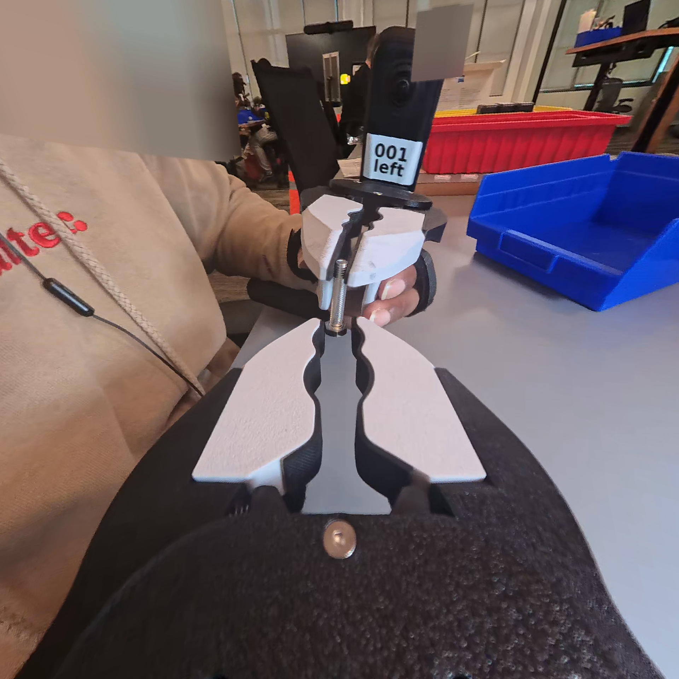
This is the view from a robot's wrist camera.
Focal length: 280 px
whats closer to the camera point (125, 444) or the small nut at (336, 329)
The small nut at (336, 329)
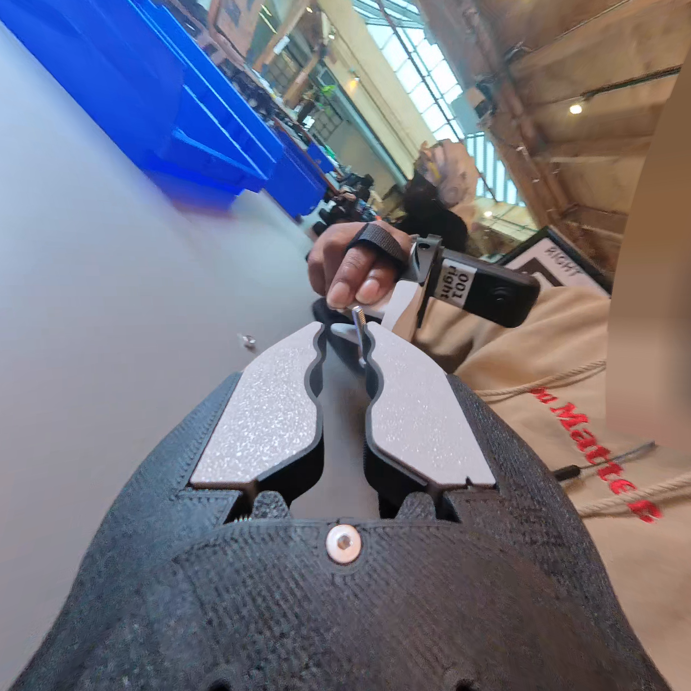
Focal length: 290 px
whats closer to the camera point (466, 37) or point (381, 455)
Point (381, 455)
